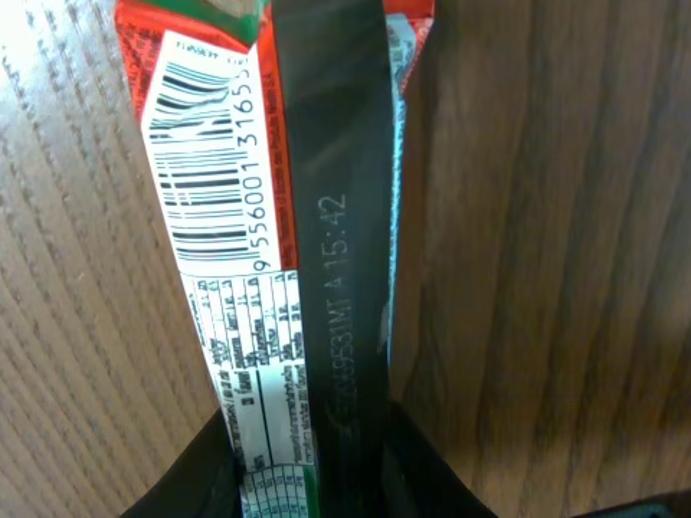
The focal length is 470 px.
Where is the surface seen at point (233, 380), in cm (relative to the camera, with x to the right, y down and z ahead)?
(-1.6, 1.8, 6.6)

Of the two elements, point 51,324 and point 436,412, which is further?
point 436,412

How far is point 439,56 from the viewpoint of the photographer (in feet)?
0.231

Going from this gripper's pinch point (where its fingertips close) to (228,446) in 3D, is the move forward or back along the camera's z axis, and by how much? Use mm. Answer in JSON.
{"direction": "back", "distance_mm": 23}

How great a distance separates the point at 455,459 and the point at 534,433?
0.020 m

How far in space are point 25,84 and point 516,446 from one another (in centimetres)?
12.2

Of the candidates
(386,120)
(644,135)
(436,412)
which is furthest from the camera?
(436,412)

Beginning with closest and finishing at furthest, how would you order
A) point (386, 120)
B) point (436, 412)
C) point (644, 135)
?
1. point (386, 120)
2. point (644, 135)
3. point (436, 412)

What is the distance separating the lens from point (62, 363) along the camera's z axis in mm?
81

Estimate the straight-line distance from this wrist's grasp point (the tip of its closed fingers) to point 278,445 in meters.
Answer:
0.023

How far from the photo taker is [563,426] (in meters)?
0.114

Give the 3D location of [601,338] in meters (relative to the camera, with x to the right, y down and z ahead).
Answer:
(0.054, 0.017, 0.103)

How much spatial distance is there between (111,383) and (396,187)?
0.065 m

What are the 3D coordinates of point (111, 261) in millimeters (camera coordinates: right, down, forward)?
(-39, 0, 75)

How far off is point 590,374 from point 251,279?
0.084m

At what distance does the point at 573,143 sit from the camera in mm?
81

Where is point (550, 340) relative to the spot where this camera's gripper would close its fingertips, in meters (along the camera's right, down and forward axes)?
(0.051, -0.017, 0.006)

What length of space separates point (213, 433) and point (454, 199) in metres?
0.056

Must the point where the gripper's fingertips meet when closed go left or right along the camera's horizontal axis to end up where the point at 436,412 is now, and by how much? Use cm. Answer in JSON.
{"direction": "right", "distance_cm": 2.9}

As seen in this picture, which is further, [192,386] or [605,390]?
[605,390]

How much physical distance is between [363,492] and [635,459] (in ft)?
0.284

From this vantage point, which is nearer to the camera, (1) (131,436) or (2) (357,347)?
(2) (357,347)

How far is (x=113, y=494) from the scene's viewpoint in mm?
98

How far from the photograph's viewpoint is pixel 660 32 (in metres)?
0.076

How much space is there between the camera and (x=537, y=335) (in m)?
0.099

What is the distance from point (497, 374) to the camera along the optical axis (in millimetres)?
102

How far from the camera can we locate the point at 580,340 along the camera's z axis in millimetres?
102
